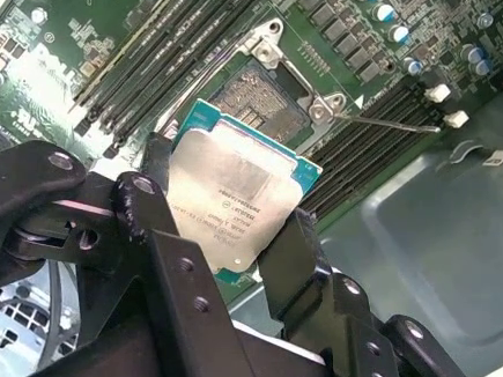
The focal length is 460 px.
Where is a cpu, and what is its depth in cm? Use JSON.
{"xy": [241, 201], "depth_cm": 13.9}
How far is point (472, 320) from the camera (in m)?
0.193
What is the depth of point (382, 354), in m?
0.094
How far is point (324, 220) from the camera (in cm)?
30.2
